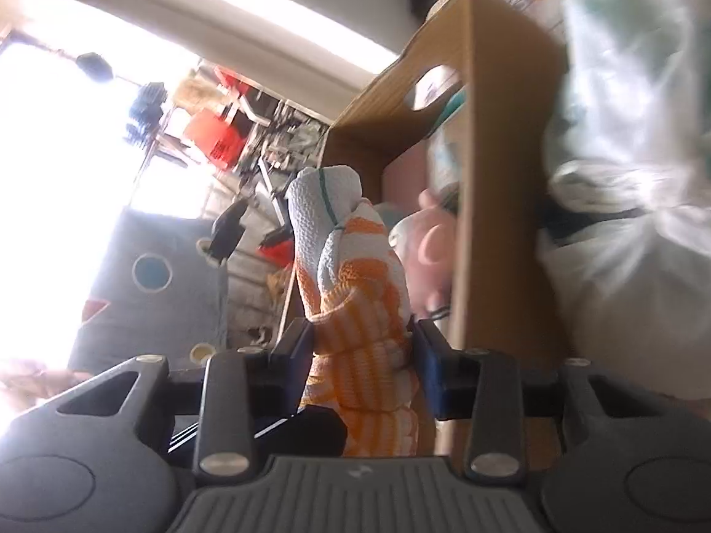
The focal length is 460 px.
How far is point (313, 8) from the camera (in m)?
1.590
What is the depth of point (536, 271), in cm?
26.8
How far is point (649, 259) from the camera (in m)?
0.171
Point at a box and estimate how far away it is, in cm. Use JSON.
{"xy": [500, 155], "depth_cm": 29.0}
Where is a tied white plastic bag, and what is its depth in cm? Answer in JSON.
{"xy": [692, 217], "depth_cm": 14.4}
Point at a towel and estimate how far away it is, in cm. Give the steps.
Position in the image: (359, 290)
Endpoints: (309, 322), (410, 303)
Span in the image = √((410 − 309)² + (322 − 303)²) = 103 px
True span ≈ 2.9 cm
Distance from the camera = focal length × true span / span in the image = 460 × 2.9 / 103 = 13.0 cm
